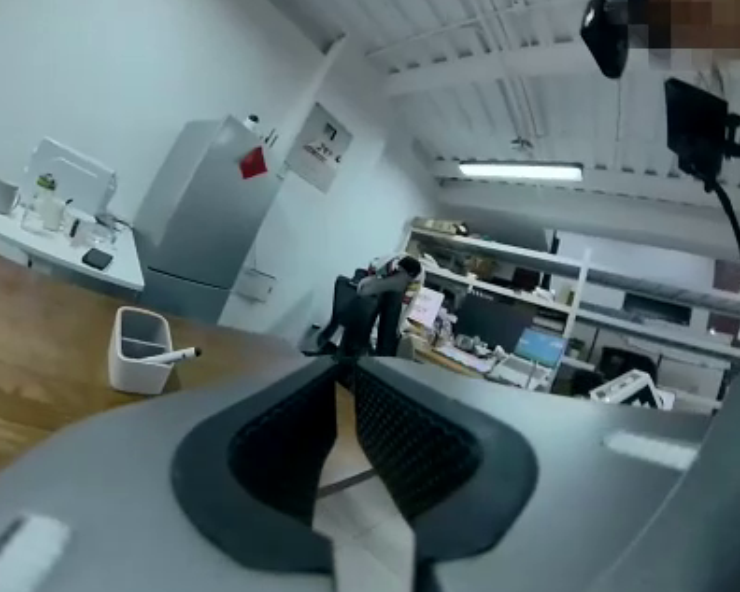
- pixel (x=241, y=335) depth estimate (m): 0.9
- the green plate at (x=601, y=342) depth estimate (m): no green plate in this image
